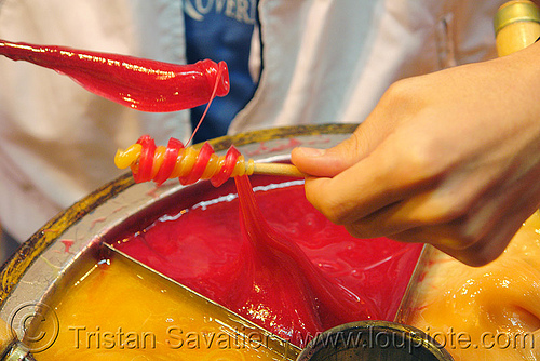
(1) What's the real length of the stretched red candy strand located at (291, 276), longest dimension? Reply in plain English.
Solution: 4.3 in.
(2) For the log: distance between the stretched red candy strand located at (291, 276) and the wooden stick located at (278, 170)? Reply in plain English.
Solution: 3.2 in
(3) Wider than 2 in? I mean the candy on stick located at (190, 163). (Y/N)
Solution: N
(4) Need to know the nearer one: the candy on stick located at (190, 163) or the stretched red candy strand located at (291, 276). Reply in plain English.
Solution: The candy on stick is closer.
